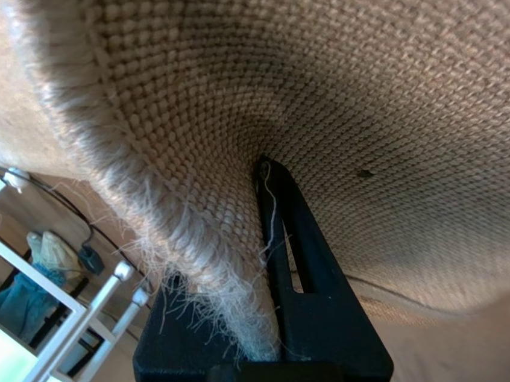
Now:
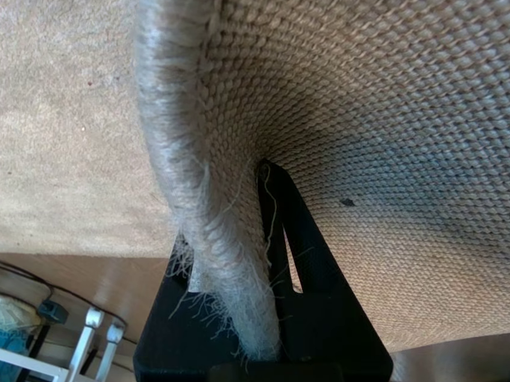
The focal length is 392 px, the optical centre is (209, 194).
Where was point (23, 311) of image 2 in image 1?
[66, 254]
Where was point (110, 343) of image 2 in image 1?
[134, 303]
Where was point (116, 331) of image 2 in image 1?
[142, 294]
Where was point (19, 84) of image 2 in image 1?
out of view
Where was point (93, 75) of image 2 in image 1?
out of view
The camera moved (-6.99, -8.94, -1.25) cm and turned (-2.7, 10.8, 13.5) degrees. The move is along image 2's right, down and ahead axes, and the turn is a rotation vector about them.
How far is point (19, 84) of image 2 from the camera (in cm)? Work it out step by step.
In image 1: out of view, so can't triangulate
Estimated depth: about 29.3 cm
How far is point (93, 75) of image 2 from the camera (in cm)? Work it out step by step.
In image 1: out of view, so can't triangulate
Estimated depth: about 26.8 cm
